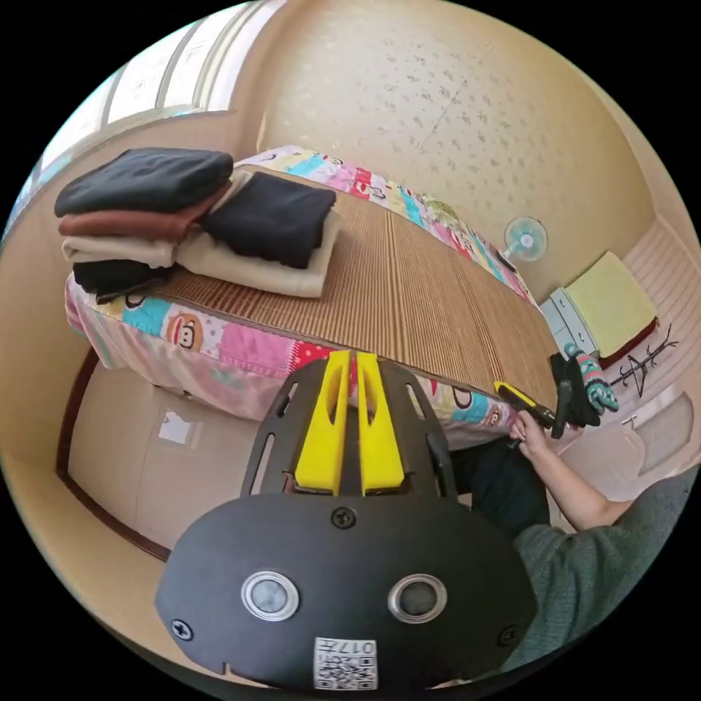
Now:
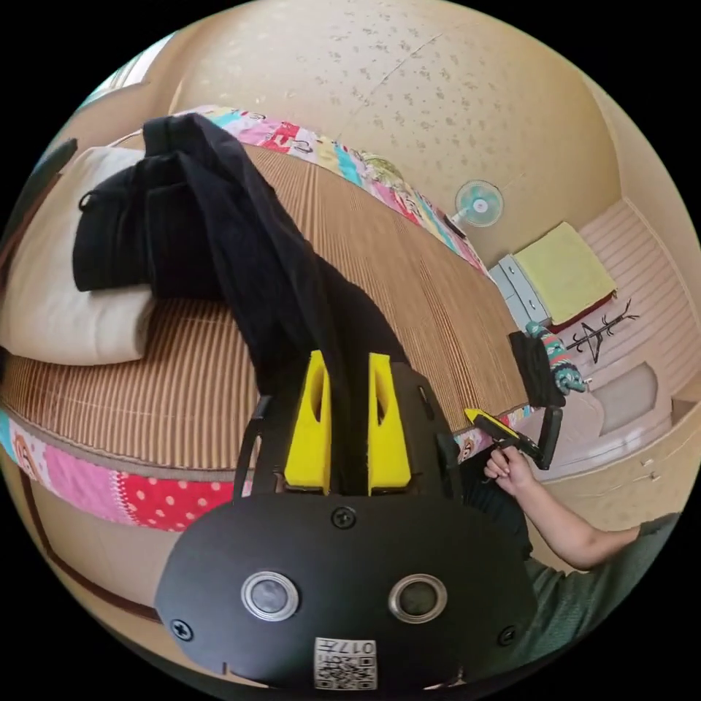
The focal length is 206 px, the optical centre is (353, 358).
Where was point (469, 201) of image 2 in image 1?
[517, 236]
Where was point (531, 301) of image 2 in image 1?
[581, 334]
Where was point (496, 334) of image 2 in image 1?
[536, 354]
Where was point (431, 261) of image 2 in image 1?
[477, 287]
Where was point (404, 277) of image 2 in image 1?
[453, 293]
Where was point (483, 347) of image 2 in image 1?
[517, 355]
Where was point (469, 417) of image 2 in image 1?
[495, 387]
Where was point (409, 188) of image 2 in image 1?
[464, 227]
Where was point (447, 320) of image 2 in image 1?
[486, 327]
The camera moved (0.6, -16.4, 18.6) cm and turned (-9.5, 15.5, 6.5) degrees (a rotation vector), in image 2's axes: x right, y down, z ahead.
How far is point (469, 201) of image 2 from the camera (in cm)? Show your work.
Same point in image 1: (517, 236)
Lens distortion: too large to triangulate
Depth ≈ 114.4 cm
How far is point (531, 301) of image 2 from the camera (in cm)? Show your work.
Same point in image 1: (581, 334)
Lens distortion: too large to triangulate
Depth ≈ 168.1 cm
